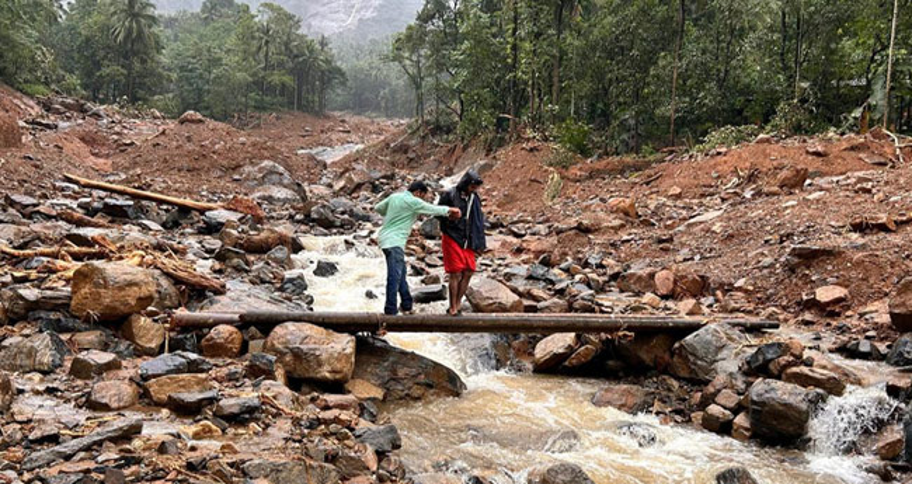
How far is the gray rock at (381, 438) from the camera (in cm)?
490.2
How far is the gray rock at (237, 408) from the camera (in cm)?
474.2
